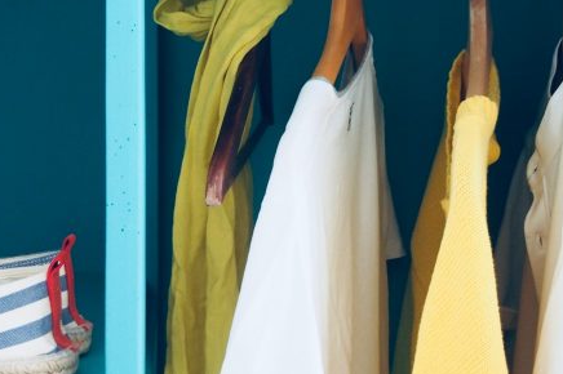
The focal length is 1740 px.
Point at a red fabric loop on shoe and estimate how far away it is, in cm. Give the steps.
Location: (57, 305)
Opposite edges: (52, 261), (62, 348)
Span in the image = √((62 − 52)² + (348 − 261)²) = 88 px
Real span ≈ 6.3 cm
Depth = focal length × real span ÷ span in the image = 1740 × 6.3 ÷ 88 = 124.6 cm
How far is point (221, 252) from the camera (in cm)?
130.4
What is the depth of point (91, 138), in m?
1.52
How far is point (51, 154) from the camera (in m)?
1.52
